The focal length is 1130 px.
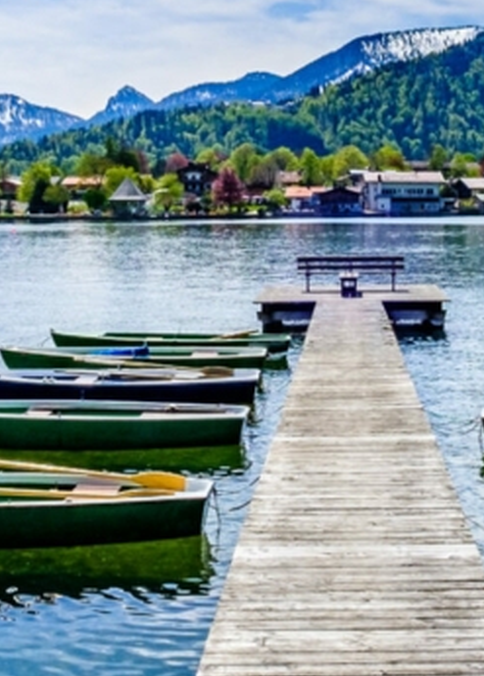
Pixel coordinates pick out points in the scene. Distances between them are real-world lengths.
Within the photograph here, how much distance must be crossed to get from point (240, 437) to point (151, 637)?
1041 centimetres

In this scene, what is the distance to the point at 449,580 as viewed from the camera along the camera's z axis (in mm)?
13087

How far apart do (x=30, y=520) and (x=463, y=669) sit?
31.3 ft

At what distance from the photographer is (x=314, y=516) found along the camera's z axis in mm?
16127

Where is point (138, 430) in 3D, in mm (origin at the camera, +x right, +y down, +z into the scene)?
(-2331, 2126, 25946)

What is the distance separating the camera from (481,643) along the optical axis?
36.5ft

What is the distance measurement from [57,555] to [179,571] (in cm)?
225

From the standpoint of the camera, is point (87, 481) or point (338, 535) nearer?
point (338, 535)

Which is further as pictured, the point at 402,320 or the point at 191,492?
the point at 402,320

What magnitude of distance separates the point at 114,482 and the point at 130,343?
58.6 ft

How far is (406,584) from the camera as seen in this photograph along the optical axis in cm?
1301

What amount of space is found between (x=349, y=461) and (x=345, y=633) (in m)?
7.97

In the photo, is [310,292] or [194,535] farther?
[310,292]

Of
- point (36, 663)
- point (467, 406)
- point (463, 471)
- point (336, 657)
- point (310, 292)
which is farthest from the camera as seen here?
point (310, 292)

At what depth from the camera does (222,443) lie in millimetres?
25474

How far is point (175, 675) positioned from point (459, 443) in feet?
48.9

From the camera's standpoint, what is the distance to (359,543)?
14.7m

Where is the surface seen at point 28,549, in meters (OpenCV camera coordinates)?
(-3.54, 3.56, 19.10)

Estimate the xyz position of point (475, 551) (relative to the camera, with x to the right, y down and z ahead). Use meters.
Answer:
(2.99, 2.75, 14.19)

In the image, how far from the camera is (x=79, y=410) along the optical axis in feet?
89.3

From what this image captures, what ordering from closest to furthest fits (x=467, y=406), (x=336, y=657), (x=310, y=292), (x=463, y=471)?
(x=336, y=657) < (x=463, y=471) < (x=467, y=406) < (x=310, y=292)

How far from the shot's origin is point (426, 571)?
1347 cm

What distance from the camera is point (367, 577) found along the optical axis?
13338 millimetres
